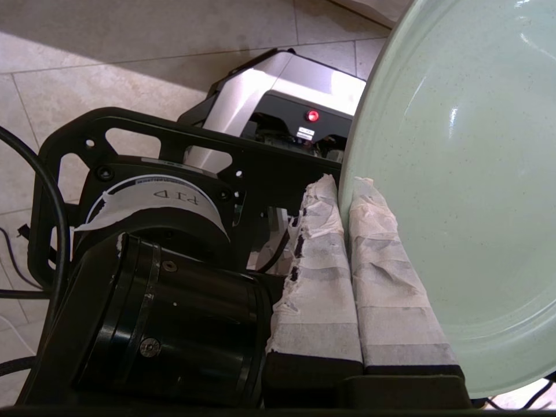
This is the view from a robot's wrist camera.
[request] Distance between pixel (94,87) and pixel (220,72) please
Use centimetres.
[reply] ~32.4 centimetres
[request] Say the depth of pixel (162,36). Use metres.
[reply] ~0.998 metres
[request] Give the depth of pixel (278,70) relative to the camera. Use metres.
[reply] ~0.856 metres
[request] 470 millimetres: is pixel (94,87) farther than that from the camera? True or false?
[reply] true
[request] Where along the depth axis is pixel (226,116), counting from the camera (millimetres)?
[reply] ~869 millimetres
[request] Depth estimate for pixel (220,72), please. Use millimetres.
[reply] ~1056 millimetres
